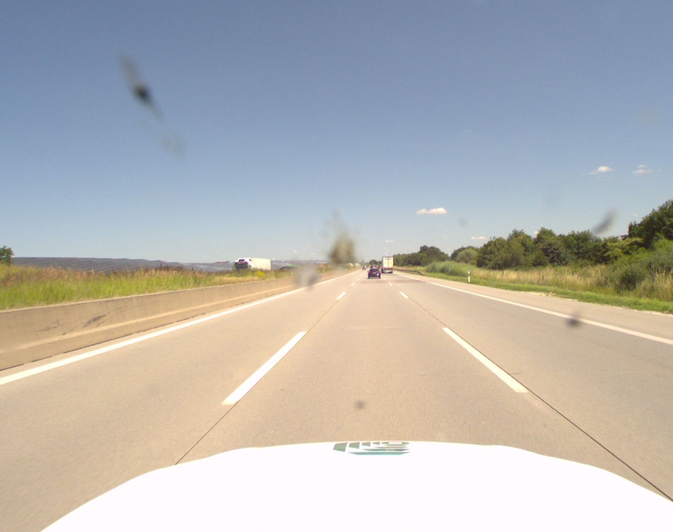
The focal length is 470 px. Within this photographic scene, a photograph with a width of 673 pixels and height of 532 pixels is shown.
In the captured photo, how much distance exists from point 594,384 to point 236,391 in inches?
178

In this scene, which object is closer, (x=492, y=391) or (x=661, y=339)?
(x=492, y=391)

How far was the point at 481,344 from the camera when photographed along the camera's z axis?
8879 millimetres

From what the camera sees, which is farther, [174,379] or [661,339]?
[661,339]

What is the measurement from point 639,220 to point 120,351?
77.2 meters

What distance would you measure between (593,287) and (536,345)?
20.7 metres

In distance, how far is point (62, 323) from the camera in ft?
30.9

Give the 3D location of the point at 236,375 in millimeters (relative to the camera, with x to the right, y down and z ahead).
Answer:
(-1419, 1565, 6837)

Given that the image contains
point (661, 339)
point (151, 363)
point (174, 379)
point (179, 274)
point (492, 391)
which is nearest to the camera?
point (492, 391)

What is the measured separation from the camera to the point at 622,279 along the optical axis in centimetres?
2373

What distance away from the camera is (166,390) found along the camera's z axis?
19.9 ft

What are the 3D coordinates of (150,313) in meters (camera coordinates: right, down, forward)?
(-4.99, 1.26, 12.99)

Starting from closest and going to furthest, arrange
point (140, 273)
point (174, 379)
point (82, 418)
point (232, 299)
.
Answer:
point (82, 418), point (174, 379), point (140, 273), point (232, 299)

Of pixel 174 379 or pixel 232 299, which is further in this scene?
pixel 232 299

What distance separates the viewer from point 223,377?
22.3ft

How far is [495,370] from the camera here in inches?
264

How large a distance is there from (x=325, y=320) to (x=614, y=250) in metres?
63.6

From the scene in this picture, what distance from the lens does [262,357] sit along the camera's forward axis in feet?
26.8

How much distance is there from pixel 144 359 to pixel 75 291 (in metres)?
3.43

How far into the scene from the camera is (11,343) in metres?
8.07

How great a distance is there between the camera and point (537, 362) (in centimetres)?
719

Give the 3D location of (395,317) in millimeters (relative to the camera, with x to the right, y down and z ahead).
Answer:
(1857, 1554, 14192)

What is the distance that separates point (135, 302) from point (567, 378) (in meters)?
10.3
